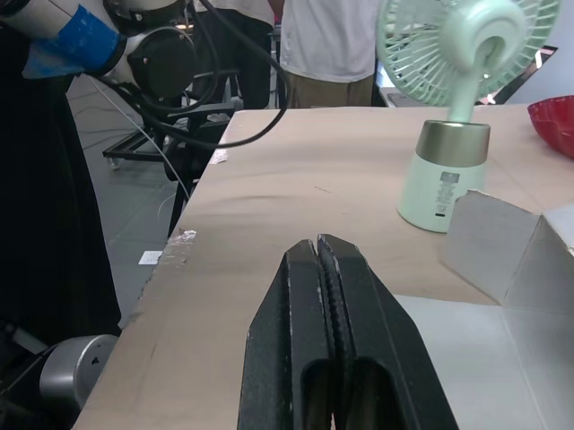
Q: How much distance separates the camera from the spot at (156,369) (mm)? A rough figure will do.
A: 222 mm.
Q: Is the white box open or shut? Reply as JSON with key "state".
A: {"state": "open"}
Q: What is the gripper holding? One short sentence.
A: The gripper isn't holding anything.
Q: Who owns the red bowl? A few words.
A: Can't tell from the photo.
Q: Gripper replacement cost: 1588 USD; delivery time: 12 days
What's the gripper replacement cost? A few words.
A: 1588 USD
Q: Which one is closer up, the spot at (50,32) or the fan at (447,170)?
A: The spot at (50,32) sits closer.
